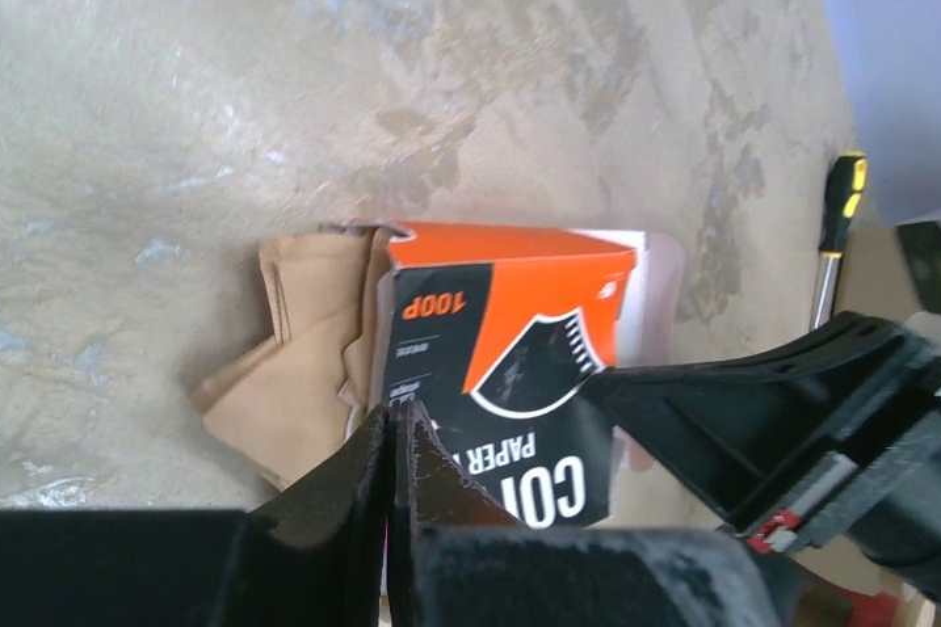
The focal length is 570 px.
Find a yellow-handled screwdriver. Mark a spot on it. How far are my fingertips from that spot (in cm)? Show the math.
Where the fingertips would meet: pixel (399, 409), depth ≈ 14.8 cm
Yellow-handled screwdriver: pixel (844, 188), depth ≈ 54.6 cm
Forward = object depth - fingertip depth = 54.6 - 14.8 = 39.8 cm
Right of the fingertips ≈ 41.4 cm
Down from the fingertips ≈ -15.0 cm
Total distance = sqrt(forward^2 + right^2 + down^2) = sqrt(39.8^2 + 41.4^2 + (-15.0)^2) = 59.4 cm
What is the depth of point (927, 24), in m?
0.492
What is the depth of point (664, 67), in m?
0.345
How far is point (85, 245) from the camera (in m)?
0.163
